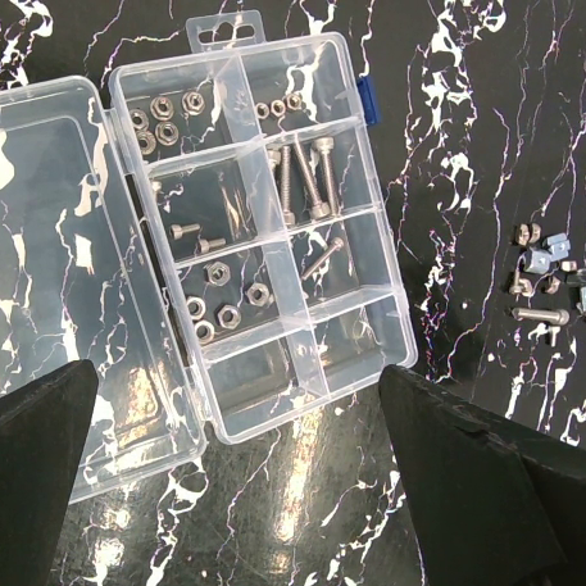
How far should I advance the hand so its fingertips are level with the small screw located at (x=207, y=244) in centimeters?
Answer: 13.5
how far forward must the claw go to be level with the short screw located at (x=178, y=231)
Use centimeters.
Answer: 13.5
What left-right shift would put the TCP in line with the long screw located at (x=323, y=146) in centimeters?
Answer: 4.9 to the right
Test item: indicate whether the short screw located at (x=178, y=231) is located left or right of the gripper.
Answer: left
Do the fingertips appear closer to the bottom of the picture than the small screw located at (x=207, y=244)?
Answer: yes
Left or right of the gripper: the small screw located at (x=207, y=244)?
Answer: left
